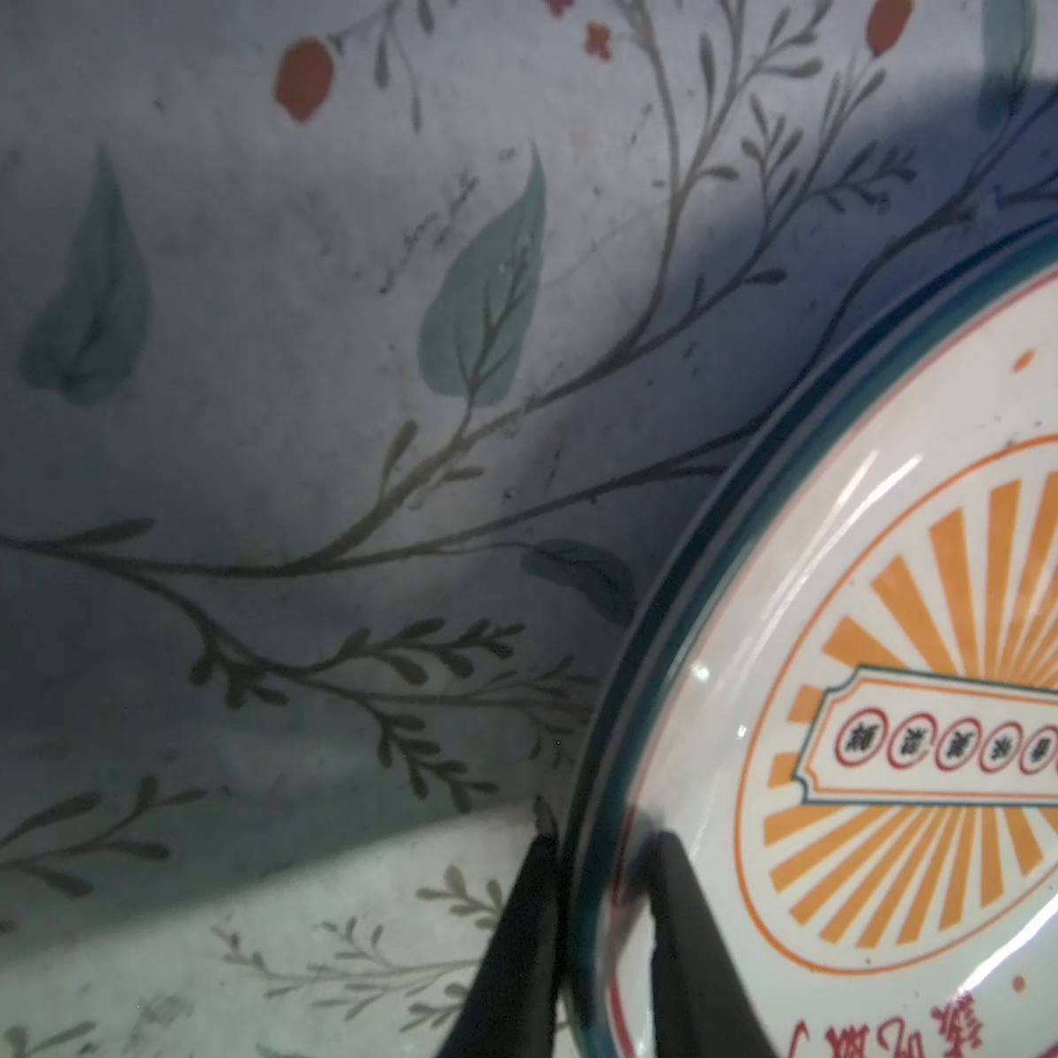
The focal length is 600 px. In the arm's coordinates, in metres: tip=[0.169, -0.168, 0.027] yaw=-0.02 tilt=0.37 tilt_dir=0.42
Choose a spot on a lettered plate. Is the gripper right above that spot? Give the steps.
Lettered plate: pixel (1002, 648)
Spot straight below the gripper: (596, 873)
Offset right in the image ≈ 0.092 m
Offset up in the image ≈ 0.018 m
Image right, in the arm's axes = (cos(yaw), sin(yaw)) = (cos(-0.02), sin(-0.02)) = (1.000, -0.020)
Image up, in the arm's axes = (-sin(yaw), cos(yaw)) = (0.020, 1.000)
Move = offset right × image right + offset up × image up = 0.092 × (1.000, -0.020) + 0.018 × (0.020, 1.000) = (0.092, 0.016) m
Goal = tip + move = (0.169, -0.168) + (0.092, 0.016) = (0.261, -0.152) m
Length of the move = √(0.092² + 0.016²) = 0.093 m
Lined up (within 0.02 m)? 0.093 ≥ 0.02, so no
